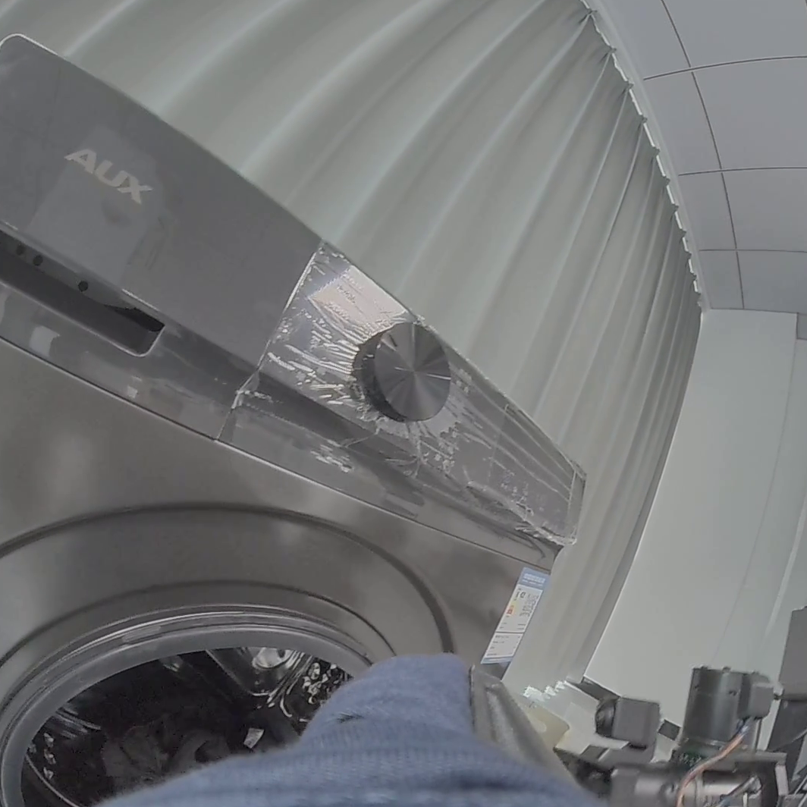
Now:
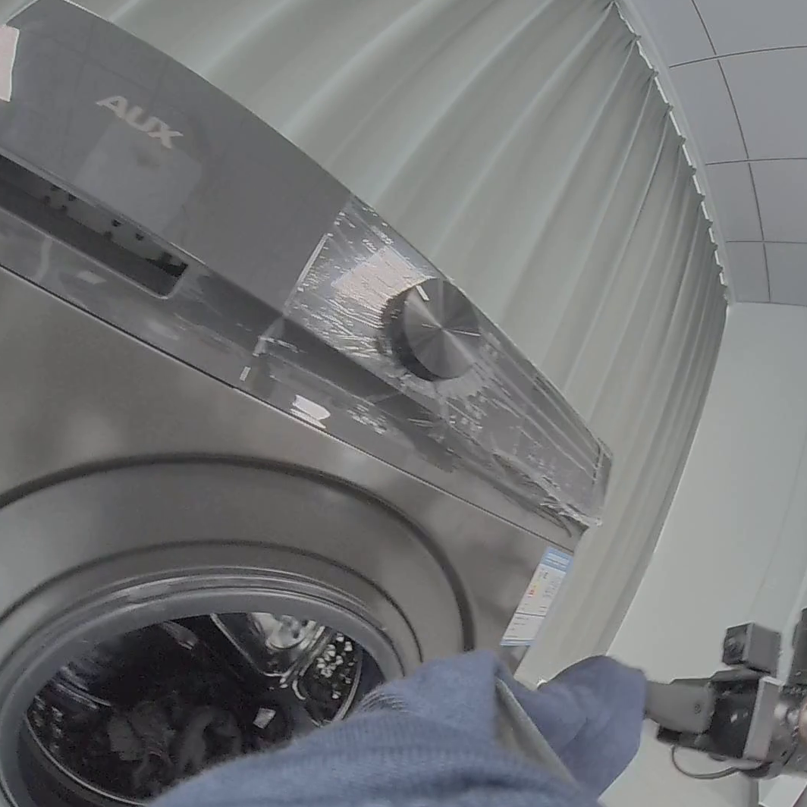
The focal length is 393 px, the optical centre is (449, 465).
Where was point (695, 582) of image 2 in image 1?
[676, 585]
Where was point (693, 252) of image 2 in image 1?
[667, 261]
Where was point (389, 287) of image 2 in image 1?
[360, 333]
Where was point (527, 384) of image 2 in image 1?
[499, 414]
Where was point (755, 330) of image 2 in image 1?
[729, 336]
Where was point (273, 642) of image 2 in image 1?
[259, 661]
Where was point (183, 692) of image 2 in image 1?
[172, 715]
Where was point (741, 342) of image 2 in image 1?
[716, 348]
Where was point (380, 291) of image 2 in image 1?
[351, 337]
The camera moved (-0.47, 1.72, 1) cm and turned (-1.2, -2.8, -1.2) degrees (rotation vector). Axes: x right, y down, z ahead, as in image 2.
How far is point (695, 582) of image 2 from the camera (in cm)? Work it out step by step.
Same point in image 1: (676, 585)
Lens distortion: too large to triangulate
Depth by eye ~ 215.5 cm
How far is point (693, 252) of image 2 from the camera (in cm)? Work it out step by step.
Same point in image 1: (667, 261)
Lens distortion: too large to triangulate
Depth by eye ~ 184.6 cm
